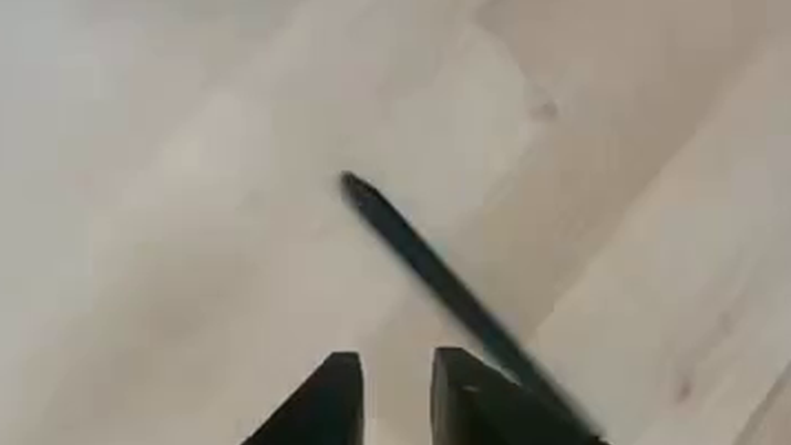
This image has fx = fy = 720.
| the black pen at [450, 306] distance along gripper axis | 14.4 centimetres |
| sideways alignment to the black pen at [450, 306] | right: 4.0 centimetres |
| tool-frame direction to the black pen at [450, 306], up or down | down |
